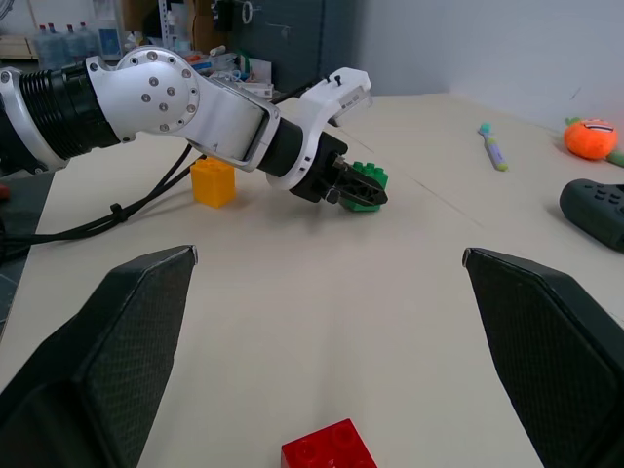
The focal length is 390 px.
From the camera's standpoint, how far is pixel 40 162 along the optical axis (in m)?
0.250

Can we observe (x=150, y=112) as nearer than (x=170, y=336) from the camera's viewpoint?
No

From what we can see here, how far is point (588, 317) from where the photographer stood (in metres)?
0.063

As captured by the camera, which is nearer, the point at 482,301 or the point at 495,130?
the point at 482,301

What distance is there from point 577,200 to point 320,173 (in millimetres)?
261

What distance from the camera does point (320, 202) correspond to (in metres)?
0.389

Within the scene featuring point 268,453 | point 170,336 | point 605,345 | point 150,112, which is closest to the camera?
point 605,345

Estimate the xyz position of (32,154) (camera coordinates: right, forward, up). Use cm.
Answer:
(-17.6, 24.4, 4.9)

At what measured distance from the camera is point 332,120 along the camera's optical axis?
0.327m

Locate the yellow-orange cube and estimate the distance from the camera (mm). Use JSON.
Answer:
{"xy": [214, 181], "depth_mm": 356}

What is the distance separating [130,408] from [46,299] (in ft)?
0.772

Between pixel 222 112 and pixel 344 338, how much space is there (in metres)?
0.179

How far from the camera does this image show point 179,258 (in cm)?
8.7

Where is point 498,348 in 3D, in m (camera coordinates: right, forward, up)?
(0.041, 0.084, -0.026)

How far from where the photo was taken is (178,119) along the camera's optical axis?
0.267m

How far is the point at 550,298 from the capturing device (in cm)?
6.8

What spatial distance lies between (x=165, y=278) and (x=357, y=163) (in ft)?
0.994

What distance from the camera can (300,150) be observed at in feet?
1.028
